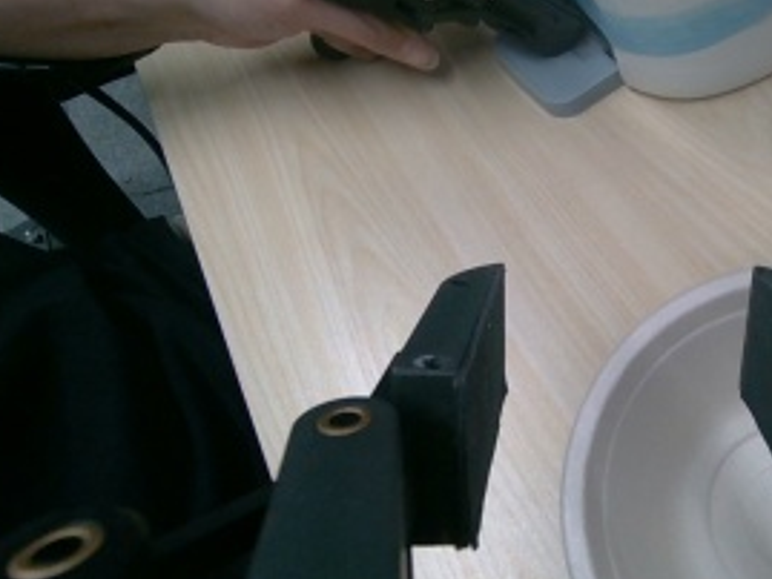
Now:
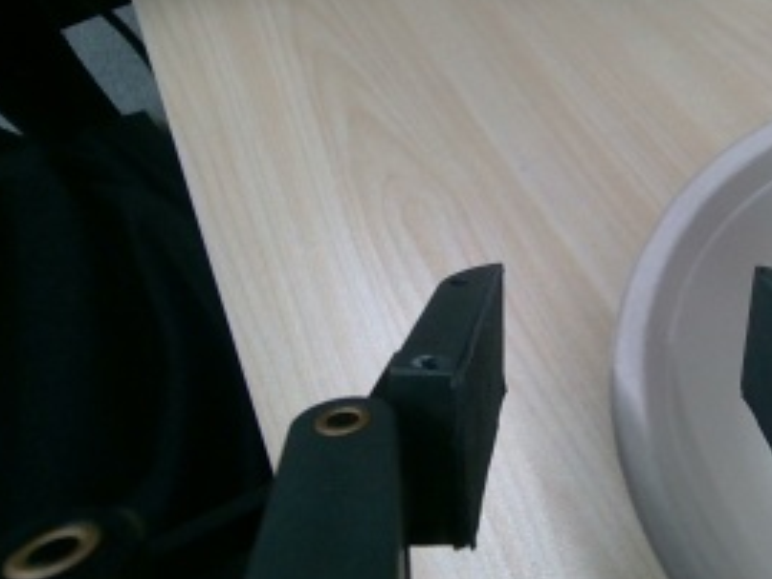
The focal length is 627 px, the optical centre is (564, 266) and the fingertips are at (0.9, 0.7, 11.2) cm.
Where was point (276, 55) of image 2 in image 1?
[286, 189]
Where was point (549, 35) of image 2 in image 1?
[517, 179]
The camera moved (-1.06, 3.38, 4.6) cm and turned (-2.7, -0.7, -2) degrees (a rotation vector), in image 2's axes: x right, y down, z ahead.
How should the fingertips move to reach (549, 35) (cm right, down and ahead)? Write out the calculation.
Match in image 1: (517, 179)
Lens distortion: small
With the camera's turn undone = (517, 179) rotated by (2.7, 0.7, 2) degrees = (528, 147)
Disparity in y = 147 − 35 = 112 px
Pixels from centre = 147 − 266 = -119 px
Depth = (focal length × move down − pixels from centre × move ahead) / disparity = (627 × 3.38 − (-119) × 4.6) / 112 = (2119.26 − (-547.4)) / 112 = 2666.66 / 112 = 23.8 cm
Right of the camera = (x − centre x) × depth / focal length = (549 − 564) × 23.8 / 627 = -0.6 cm
Down from the camera = (y − centre y) × depth / focal length = (35 − 266) × 23.8 / 627 = -8.8 cm
Offset = (right, down, depth) − fingertips = (-0.6, -8.8, 23.8) − (0.9, 0.7, 11.2) = (-1.5, -9.5, 12.6) cm
Between the fingers? no
